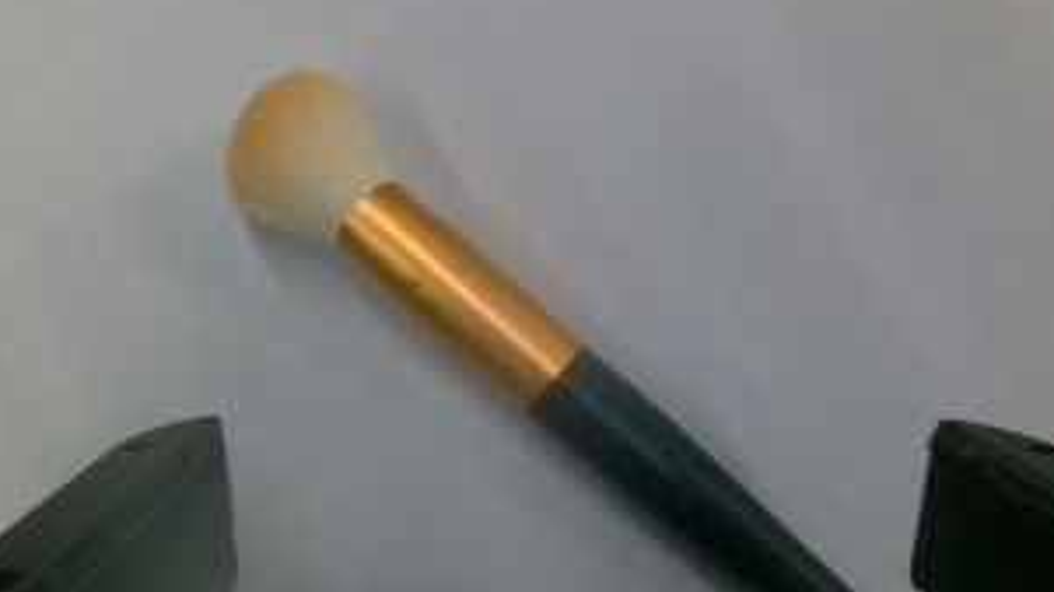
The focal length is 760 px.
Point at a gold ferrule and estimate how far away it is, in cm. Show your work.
Pixel: (404, 243)
Edge pixels: (358, 204), (552, 376)
Span in the image = sqrt((552 - 358)^2 + (376 - 204)^2) = 259 px
Physical span ≈ 4.6 cm
Distance = focal length * physical span / span in the image = 760 * 4.6 / 259 = 13.5 cm
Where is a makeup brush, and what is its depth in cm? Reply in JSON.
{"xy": [309, 180], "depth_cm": 13.2}
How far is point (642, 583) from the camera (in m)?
0.147
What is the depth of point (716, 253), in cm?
14.9
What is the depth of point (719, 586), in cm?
14.6
